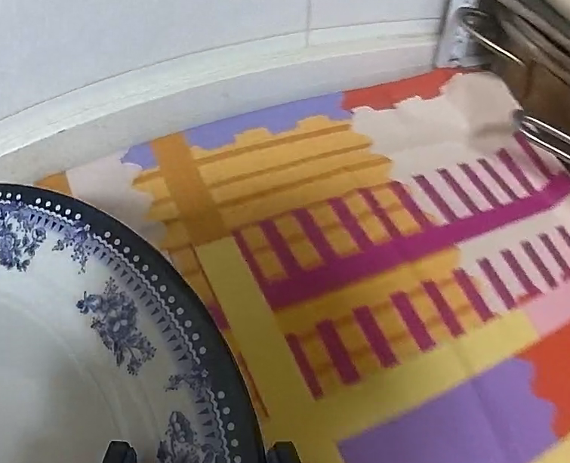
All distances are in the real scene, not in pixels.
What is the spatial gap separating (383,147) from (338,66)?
0.077 meters

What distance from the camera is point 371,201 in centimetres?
31.1

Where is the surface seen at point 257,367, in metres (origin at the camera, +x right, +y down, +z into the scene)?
(-0.014, 0.070, 0.233)

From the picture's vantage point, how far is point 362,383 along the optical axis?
23.2 cm

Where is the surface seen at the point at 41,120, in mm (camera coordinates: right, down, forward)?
(-159, -83, 280)

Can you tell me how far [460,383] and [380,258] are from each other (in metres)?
0.088

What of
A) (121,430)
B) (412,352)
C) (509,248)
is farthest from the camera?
(509,248)

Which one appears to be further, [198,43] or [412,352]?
[198,43]

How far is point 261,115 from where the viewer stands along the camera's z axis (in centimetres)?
34.5

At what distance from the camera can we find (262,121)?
0.343 m

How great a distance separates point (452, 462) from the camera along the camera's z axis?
0.208 meters

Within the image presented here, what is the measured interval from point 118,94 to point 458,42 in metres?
0.290

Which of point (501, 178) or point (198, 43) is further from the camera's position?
point (501, 178)

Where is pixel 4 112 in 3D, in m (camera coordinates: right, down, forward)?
(-0.180, -0.089, 0.264)

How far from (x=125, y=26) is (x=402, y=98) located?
0.226 m

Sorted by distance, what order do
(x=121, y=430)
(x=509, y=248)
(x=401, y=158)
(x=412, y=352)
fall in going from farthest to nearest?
(x=401, y=158)
(x=509, y=248)
(x=412, y=352)
(x=121, y=430)

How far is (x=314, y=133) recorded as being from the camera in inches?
13.51

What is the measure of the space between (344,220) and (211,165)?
9.7cm

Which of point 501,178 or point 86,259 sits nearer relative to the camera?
point 86,259

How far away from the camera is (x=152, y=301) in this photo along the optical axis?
118mm

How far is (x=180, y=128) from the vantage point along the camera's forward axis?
12.85 inches

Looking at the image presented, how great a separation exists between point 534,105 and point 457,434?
24.5 cm

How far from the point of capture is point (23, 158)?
28.0 centimetres
